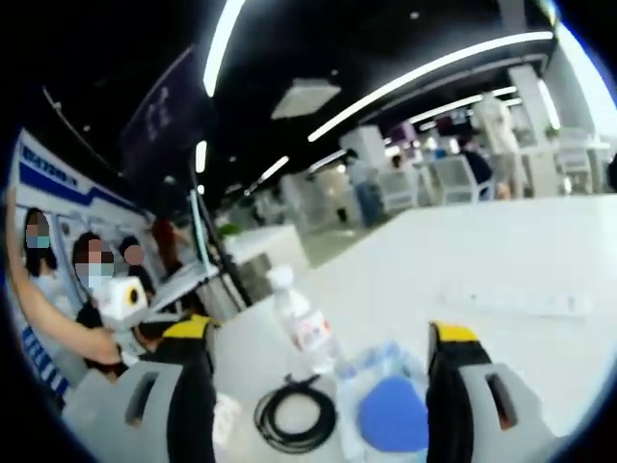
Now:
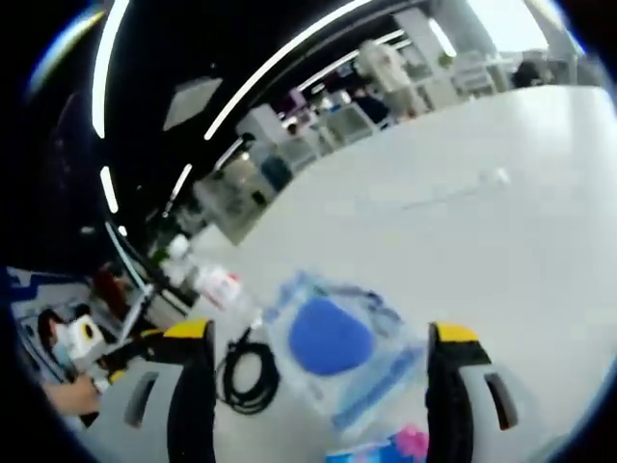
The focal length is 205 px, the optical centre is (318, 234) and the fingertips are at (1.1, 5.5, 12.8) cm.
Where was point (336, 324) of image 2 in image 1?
[411, 411]
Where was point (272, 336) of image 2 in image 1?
[341, 394]
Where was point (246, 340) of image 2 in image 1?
[310, 384]
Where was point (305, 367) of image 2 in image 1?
[365, 436]
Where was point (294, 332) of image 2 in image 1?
[366, 401]
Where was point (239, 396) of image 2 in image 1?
[283, 435]
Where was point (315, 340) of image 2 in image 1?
[385, 416]
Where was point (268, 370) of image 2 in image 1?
[323, 421]
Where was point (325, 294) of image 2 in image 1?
[408, 376]
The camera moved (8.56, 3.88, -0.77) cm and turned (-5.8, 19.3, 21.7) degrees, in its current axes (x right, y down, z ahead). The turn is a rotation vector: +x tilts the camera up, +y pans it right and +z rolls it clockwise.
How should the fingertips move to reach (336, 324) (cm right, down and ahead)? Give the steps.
In image 1: (411, 411)
Lens distortion: too large to triangulate
Estimated depth: about 20.1 cm
Right of the camera: about 1.9 cm
Down from the camera: about 9.5 cm
From the fingertips = (right, down, depth) - fingertips = (1.9, 9.5, 20.1) - (1.1, 5.5, 12.8) = (0.8, 4.0, 7.3) cm
If I closed now, would that point be between the fingertips? no
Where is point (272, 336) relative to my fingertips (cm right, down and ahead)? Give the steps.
In image 1: (341, 394)
Lens distortion: too large to triangulate
Estimated depth: about 24.6 cm
Right of the camera: about -6.2 cm
Down from the camera: about 13.6 cm
From the fingertips = (right, down, depth) - fingertips = (-6.2, 13.6, 24.6) - (1.1, 5.5, 12.8) = (-7.3, 8.1, 11.8) cm
If I closed now, would that point be between the fingertips? no
